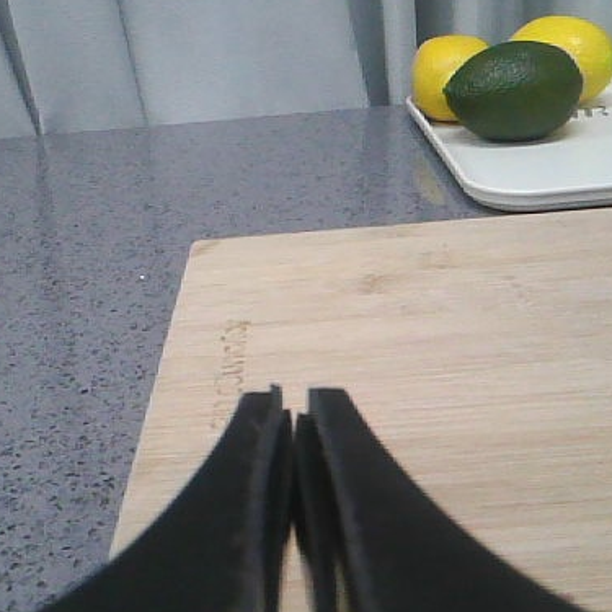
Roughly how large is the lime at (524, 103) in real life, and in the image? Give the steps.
True size ~ 6.7 cm
Endpoints: (487, 48), (545, 134)
Size in pixels = sqrt((545 - 487)**2 + (134 - 48)**2) = 104 px
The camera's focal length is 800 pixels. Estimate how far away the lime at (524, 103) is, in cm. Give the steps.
Distance from the camera = focal length * true size / size in pixels = 800 * 6.7 / 104 = 51.5 cm
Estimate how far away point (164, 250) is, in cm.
42.5
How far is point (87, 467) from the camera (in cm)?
25.7
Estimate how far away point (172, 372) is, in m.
0.278
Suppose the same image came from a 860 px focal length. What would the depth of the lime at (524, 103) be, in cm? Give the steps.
Distance from the camera = focal length * true size / size in pixels = 860 * 6.7 / 104 = 55.4 cm
